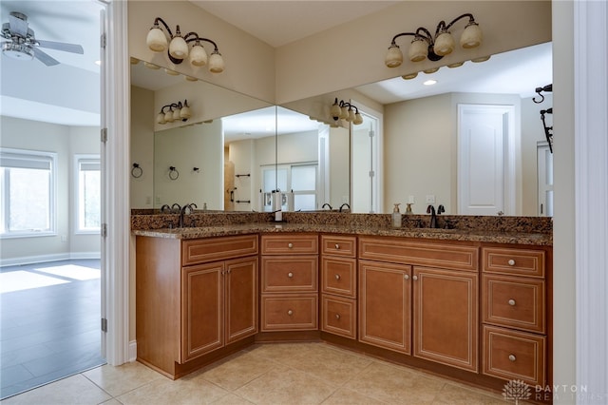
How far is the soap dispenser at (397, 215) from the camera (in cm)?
265.3
